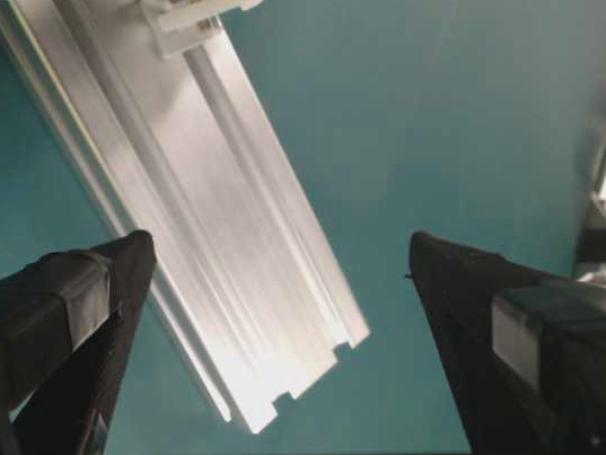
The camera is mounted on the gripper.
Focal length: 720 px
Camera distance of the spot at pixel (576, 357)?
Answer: The depth is 8.7 centimetres.
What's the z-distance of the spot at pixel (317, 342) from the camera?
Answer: The camera is 25.7 centimetres from the spot at pixel (317, 342).
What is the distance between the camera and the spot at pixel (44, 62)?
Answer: Close to 20.2 centimetres.
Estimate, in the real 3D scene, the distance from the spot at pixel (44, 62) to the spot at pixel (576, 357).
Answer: That's roughly 17.0 centimetres.
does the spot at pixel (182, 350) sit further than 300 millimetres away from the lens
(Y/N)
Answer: N.
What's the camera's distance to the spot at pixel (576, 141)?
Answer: It's 38.4 centimetres away.
